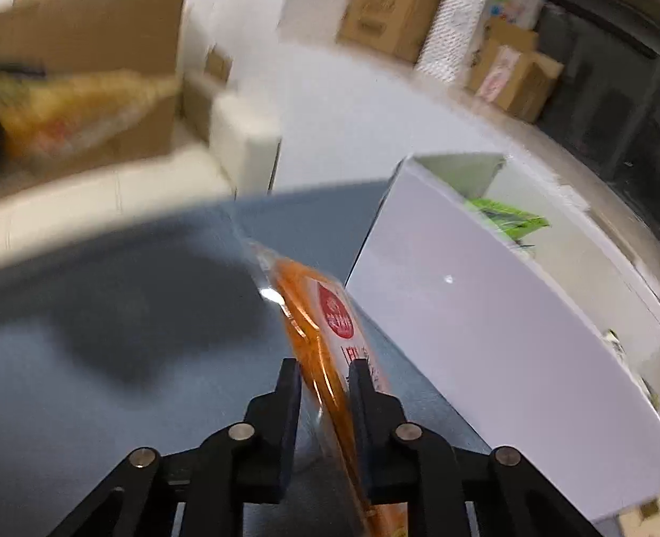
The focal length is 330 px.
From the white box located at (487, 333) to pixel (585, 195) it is 31.9 centimetres.
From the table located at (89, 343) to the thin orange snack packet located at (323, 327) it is 16.0 centimetres.
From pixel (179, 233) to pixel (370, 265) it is 16.1 centimetres.
